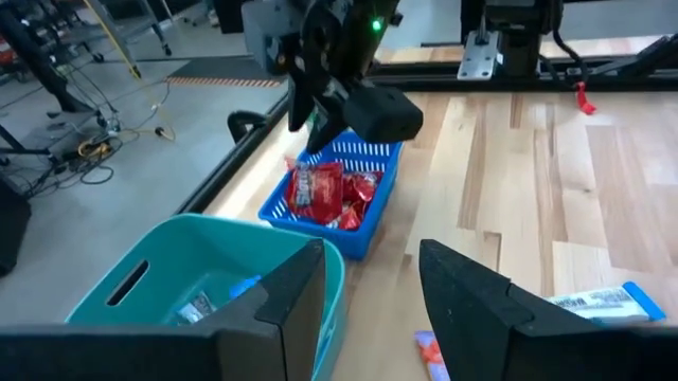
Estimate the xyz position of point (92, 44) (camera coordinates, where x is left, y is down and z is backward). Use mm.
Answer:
(3119, -1863, -4242)

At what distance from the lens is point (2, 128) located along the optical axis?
97.83 inches

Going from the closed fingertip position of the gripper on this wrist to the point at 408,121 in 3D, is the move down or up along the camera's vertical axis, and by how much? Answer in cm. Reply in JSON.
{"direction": "up", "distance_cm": 7.3}

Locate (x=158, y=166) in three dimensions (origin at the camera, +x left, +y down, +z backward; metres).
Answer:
(1.193, -0.176, -2.215)

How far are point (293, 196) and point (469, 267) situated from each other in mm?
294

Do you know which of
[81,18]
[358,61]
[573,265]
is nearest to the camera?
[358,61]

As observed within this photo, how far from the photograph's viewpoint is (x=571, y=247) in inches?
12.22

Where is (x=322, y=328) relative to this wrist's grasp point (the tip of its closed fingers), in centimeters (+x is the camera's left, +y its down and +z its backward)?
(2.2, 6.6, -10.7)

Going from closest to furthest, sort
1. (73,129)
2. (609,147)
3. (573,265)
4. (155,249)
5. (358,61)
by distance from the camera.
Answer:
(358,61) < (573,265) < (155,249) < (609,147) < (73,129)

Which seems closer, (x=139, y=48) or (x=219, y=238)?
(x=219, y=238)

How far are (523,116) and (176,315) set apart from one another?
1.587ft

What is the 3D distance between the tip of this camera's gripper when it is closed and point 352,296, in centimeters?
22.3

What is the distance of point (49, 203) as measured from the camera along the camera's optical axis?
2128 millimetres

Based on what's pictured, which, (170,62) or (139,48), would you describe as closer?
(170,62)

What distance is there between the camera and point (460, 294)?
76mm

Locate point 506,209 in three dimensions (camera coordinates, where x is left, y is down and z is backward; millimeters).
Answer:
(-172, 16, -356)

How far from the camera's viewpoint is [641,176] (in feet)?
1.156

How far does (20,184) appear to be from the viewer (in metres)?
2.339

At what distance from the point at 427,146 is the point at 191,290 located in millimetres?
332

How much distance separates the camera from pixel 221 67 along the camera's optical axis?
11.013ft

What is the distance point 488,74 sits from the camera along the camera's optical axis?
0.518 meters

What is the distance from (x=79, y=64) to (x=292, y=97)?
16.666 feet

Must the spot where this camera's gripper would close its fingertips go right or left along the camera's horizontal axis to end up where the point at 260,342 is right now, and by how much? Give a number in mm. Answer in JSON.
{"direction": "left", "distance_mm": 22}

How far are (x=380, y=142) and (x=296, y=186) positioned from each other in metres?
0.141

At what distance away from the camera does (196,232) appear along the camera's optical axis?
0.333 meters

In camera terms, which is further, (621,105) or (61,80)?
(61,80)

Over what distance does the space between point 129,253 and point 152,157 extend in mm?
2309
